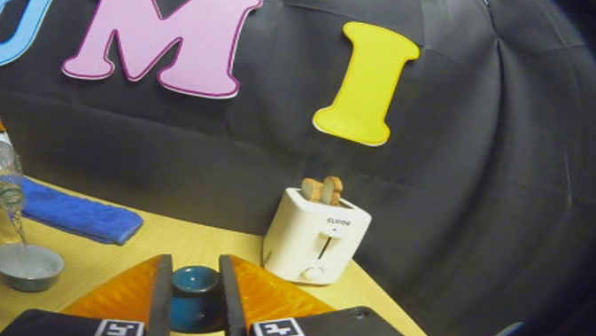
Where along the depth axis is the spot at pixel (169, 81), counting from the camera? Close to 43.8 cm.
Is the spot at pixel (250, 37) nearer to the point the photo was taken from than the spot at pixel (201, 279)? no
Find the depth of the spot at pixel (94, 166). Estimated at 44.1 cm.
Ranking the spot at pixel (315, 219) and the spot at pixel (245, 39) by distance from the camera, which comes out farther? The spot at pixel (245, 39) is farther.
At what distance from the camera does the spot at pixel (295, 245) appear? 37.0 cm from the camera.
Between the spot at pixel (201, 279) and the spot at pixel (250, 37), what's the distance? Roughly 48.8 cm.
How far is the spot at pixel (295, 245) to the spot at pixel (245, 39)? Roughly 41.9 cm.
